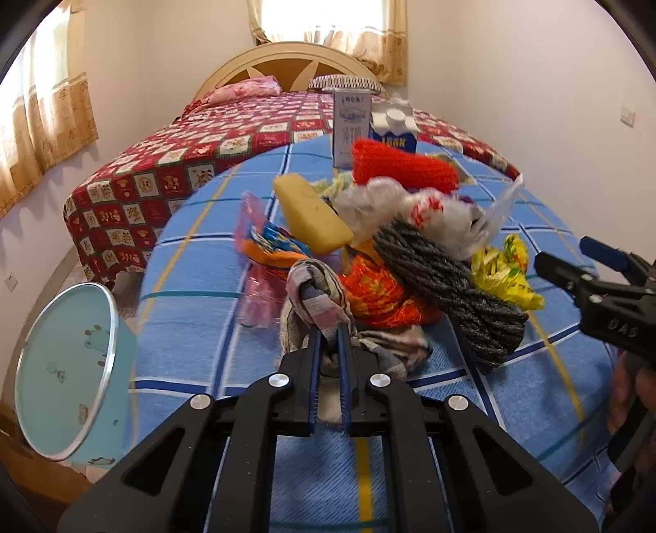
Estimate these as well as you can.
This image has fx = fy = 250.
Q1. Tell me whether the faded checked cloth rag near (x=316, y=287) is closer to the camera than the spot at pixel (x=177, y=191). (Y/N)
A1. Y.

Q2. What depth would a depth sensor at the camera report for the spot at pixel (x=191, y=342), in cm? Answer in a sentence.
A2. In camera coordinates, the spot at pixel (x=191, y=342) has a depth of 14.5 cm.

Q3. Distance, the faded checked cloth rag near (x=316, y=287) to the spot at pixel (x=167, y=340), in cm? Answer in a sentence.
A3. The faded checked cloth rag near (x=316, y=287) and the spot at pixel (x=167, y=340) are 11.3 cm apart.

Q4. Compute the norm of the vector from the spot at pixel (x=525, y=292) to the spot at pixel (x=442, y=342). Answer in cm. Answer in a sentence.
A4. In the real scene, the spot at pixel (x=525, y=292) and the spot at pixel (x=442, y=342) are separated by 7.5 cm, point to point.

